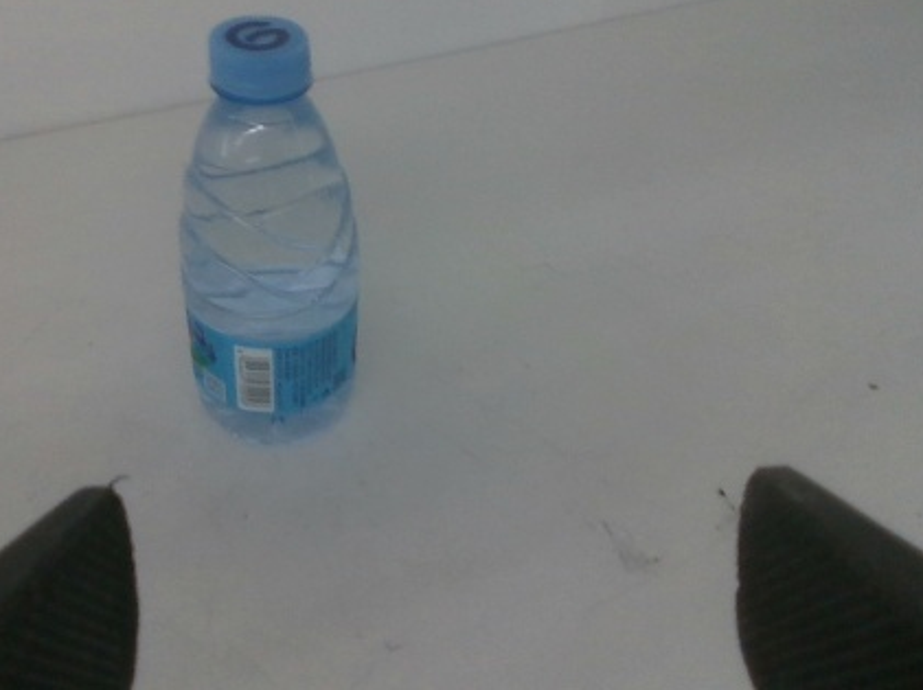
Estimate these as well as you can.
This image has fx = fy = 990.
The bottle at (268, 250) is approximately 6.1 cm in width.
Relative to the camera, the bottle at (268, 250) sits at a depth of 33.5 cm.
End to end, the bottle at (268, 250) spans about 15.7 cm.
